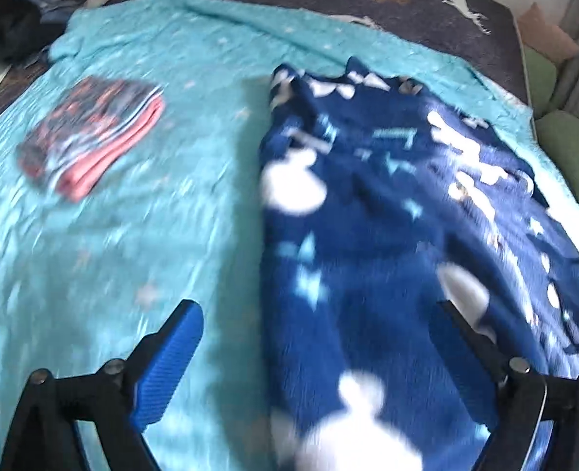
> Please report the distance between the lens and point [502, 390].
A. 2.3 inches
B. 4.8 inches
A
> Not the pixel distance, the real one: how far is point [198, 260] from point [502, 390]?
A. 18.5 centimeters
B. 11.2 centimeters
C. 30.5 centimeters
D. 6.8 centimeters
A
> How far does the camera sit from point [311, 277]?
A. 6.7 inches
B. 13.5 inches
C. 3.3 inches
A
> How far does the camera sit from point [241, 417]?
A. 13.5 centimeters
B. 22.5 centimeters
A
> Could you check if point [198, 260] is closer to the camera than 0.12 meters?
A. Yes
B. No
B
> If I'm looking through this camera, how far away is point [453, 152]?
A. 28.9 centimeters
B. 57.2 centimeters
A
